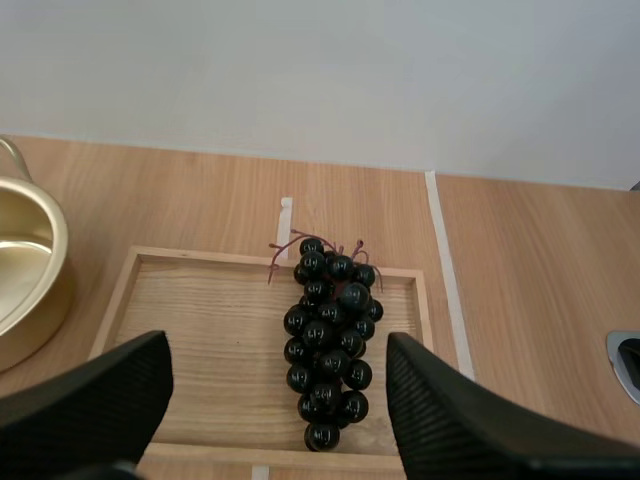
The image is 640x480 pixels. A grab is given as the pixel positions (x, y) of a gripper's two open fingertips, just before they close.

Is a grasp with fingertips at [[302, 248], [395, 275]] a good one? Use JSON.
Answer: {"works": false, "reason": "off_balance"}

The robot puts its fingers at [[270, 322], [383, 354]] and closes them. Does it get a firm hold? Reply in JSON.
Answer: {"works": true}

